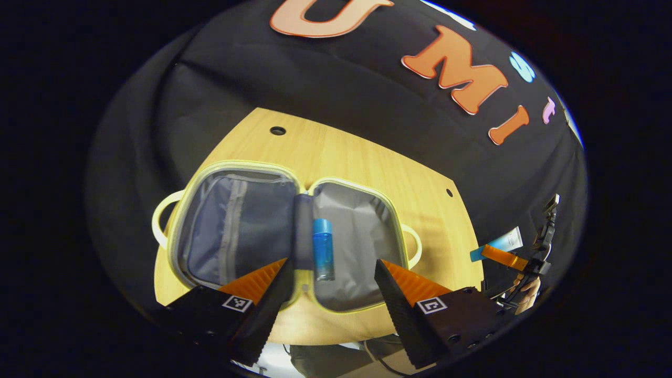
Comparing the open suitcase near (286, 174) and the blue bottle near (323, 255), the more distant object is the open suitcase.
From the camera's viewpoint, the farther of the point at (453, 175) and the point at (356, 179) is the point at (453, 175).
From where the picture was taken, the point at (400, 187) is about 585 mm away.
The camera is separated from the point at (228, 179) by 302 mm.
